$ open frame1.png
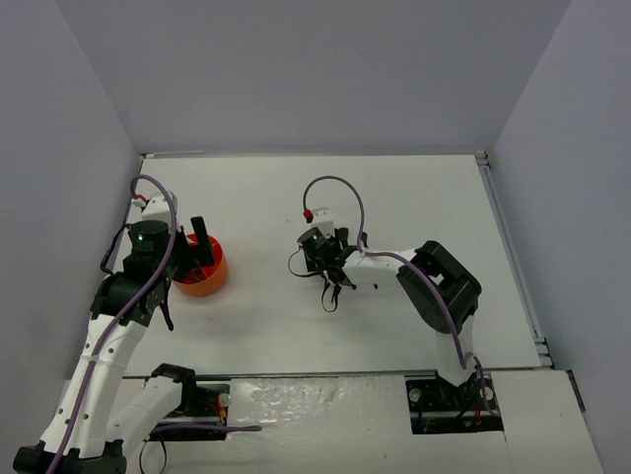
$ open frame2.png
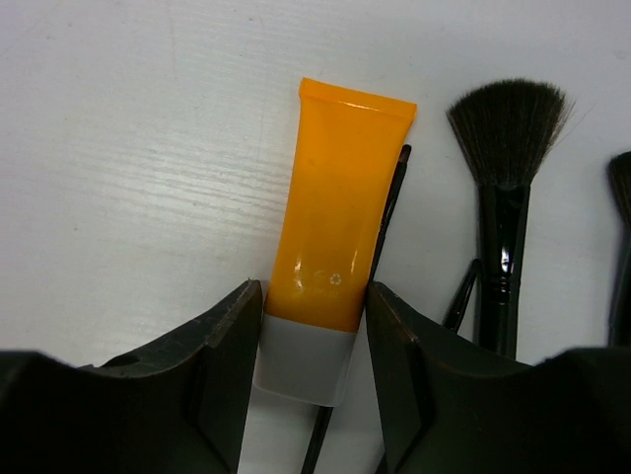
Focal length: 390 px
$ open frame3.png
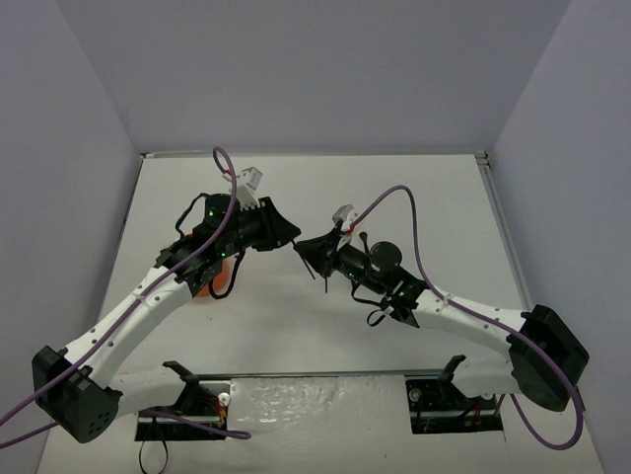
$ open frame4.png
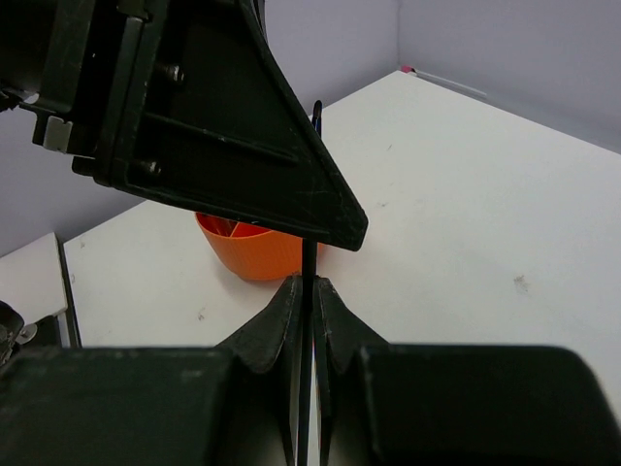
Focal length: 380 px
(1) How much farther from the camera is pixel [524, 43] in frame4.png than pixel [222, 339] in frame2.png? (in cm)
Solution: 48.5
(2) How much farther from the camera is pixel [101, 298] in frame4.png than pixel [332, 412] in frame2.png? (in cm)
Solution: 34.7
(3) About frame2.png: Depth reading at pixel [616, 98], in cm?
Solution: 15.9
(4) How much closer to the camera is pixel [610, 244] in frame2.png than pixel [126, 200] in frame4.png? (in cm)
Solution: 51.5
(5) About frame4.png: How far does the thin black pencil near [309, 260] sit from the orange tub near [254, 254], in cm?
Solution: 26.1
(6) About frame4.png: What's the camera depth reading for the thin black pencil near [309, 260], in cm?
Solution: 15.2
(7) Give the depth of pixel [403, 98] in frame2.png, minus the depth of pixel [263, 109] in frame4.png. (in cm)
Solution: 3.2
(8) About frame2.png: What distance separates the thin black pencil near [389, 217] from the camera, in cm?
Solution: 15.3
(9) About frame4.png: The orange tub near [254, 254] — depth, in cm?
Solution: 40.6
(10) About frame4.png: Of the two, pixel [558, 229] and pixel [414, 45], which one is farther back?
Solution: pixel [414, 45]
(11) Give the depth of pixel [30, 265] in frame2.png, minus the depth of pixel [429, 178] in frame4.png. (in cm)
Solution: -38.9
